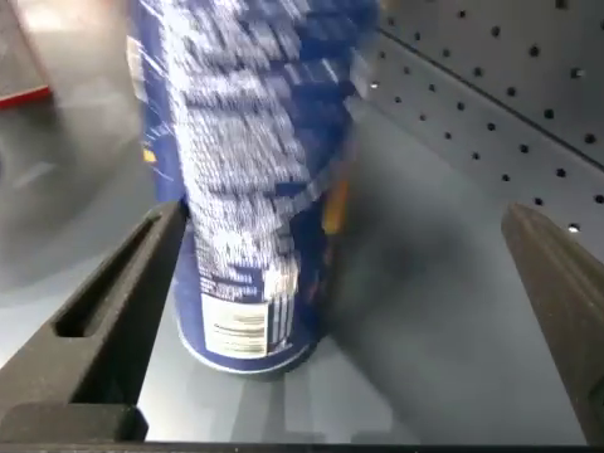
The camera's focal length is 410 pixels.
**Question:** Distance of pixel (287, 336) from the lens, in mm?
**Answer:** around 164 millimetres

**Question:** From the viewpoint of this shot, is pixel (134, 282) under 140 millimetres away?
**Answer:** yes

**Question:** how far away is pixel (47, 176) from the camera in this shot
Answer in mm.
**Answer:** around 261 millimetres

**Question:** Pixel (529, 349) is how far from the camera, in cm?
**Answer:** around 20.7 centimetres

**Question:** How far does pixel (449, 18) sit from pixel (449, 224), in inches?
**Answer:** around 4.9 inches

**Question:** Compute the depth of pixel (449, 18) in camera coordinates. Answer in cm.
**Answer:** around 24.4 centimetres

